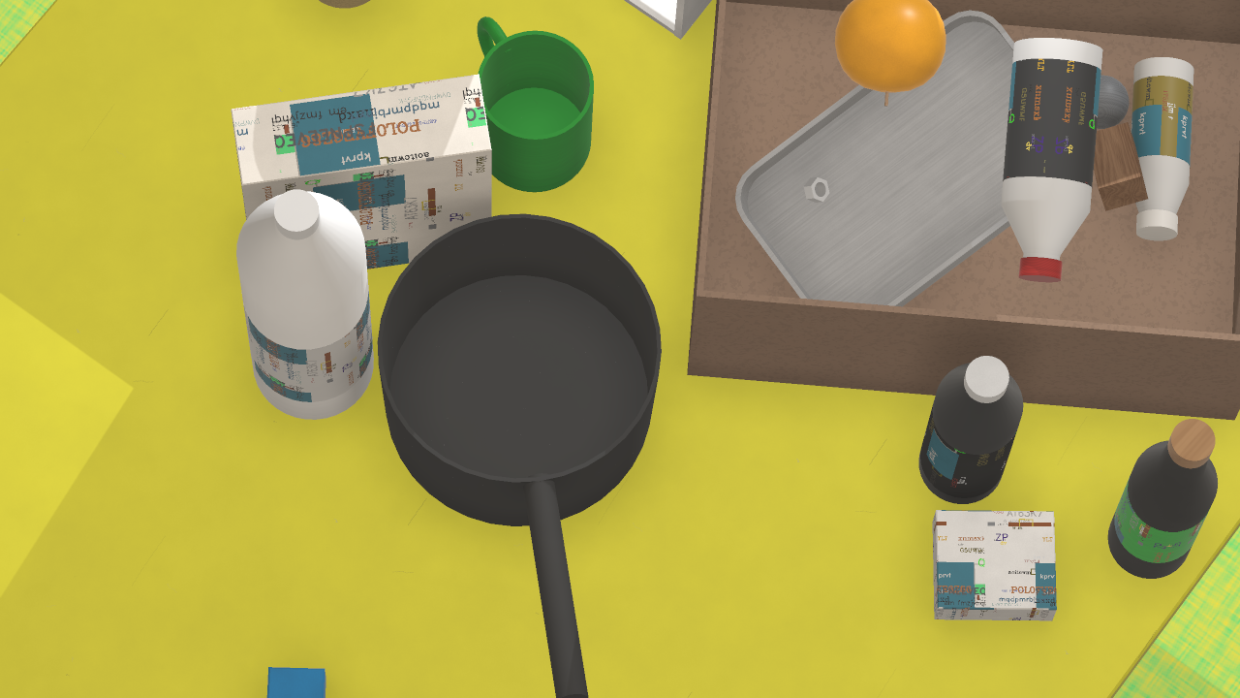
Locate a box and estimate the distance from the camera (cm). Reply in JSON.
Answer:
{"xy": [376, 159], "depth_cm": 332.2}

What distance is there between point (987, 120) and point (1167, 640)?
0.823m

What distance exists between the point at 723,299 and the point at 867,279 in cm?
19.8

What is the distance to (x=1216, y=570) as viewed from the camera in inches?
164.86

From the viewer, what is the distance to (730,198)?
3.534 meters

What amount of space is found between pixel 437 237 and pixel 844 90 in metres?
0.332

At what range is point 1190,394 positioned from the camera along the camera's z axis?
3.443 metres

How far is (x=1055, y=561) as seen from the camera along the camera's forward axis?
3452 mm

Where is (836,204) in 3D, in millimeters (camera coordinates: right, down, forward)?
(158, -106, 3502)

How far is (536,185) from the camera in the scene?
3.522 metres

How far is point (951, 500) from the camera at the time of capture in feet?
11.350

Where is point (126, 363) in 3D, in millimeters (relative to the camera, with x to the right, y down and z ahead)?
(-359, 10, 3484)

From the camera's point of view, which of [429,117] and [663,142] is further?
[663,142]

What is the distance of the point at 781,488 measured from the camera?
11.367 feet

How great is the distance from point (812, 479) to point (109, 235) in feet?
1.788

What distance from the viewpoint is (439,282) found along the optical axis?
3.468 m
